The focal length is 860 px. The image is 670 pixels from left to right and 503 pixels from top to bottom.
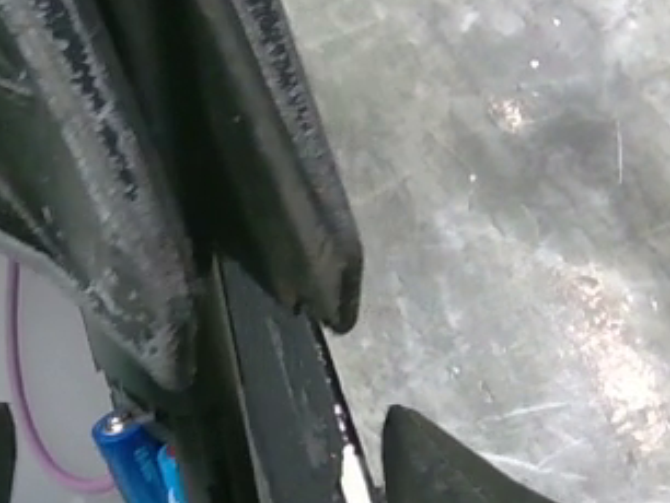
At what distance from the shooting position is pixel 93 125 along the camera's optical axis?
90 millimetres

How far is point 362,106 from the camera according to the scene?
361 millimetres

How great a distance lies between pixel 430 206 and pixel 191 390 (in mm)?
229

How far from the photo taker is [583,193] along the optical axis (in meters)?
0.302

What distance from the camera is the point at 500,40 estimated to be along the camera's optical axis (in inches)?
13.01

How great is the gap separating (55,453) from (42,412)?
0.025m

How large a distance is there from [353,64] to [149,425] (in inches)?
10.43

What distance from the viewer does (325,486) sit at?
1.098 feet

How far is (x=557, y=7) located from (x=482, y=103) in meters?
0.040

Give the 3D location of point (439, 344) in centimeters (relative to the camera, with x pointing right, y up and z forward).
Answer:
(3.7, -3.4, 32.1)

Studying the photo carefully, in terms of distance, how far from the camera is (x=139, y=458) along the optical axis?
0.130m

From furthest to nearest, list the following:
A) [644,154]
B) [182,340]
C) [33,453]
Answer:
[33,453]
[644,154]
[182,340]

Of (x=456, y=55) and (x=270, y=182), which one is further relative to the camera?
(x=456, y=55)

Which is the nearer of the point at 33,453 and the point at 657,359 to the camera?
the point at 657,359

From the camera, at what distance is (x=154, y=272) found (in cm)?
8.7

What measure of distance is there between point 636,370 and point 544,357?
0.098ft

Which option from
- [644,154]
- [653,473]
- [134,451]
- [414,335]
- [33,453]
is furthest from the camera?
[33,453]

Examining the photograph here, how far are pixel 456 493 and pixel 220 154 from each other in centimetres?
4.9

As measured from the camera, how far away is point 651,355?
280mm

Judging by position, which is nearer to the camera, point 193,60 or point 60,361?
point 193,60

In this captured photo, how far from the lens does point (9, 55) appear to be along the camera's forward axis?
10.7 centimetres

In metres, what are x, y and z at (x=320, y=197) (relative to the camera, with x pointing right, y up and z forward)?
(-0.002, 0.006, 0.097)

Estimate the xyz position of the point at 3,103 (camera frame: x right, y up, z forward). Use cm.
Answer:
(-4.6, 2.1, 11.7)
